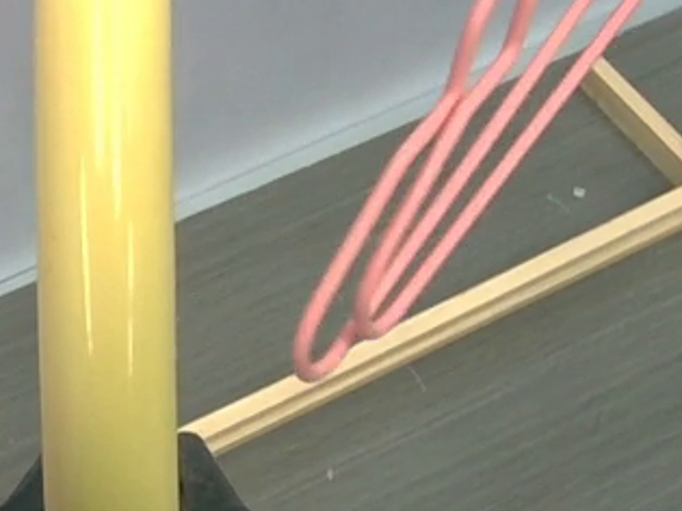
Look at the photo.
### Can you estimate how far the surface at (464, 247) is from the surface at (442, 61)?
Roughly 0.149 meters.

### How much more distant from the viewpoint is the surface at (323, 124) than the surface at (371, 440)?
Roughly 0.113 meters.

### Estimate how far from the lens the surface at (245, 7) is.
Roughly 0.572 meters.

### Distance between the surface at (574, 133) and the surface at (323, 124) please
Roughly 0.174 meters.

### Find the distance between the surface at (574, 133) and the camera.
Roughly 0.707 meters.

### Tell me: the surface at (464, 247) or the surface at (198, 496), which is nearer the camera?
The surface at (198, 496).

